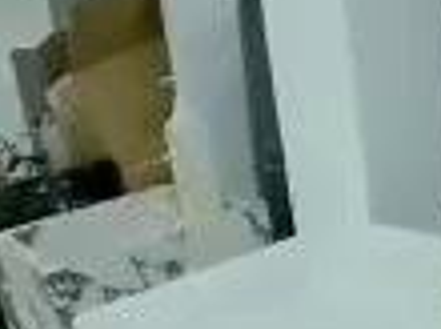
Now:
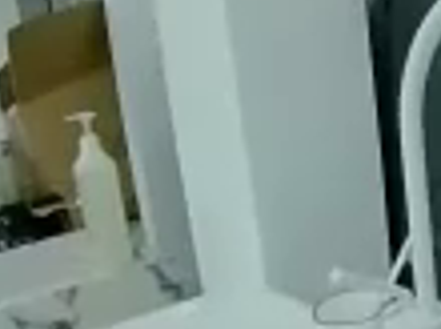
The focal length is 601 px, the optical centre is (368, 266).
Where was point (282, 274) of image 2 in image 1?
[382, 209]
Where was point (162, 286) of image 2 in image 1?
[257, 230]
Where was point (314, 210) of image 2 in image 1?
[405, 157]
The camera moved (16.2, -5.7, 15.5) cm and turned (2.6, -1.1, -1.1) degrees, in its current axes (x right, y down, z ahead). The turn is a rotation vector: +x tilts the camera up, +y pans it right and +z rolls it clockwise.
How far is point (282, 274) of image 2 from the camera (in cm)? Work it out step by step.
Match in image 1: (382, 209)
Lens distortion: small
Without the rotation = (382, 209) rotated by (-2.6, 1.1, 1.1) degrees = (394, 237)
Shift in x = 394 - 282 = 112 px
Pixels from centre = 394 - 368 = 26 px
Depth = (focal length * move right - pixels from centre * move ahead) / shift = (601 * 16.2 - 26 * 15.5) / 112 = (9736.2 - 403) / 112 = 9333.2 / 112 = 83.3 cm
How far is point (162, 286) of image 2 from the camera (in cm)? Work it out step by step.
Match in image 1: (257, 230)
Lens distortion: too large to triangulate
Depth by eye: about 103.8 cm
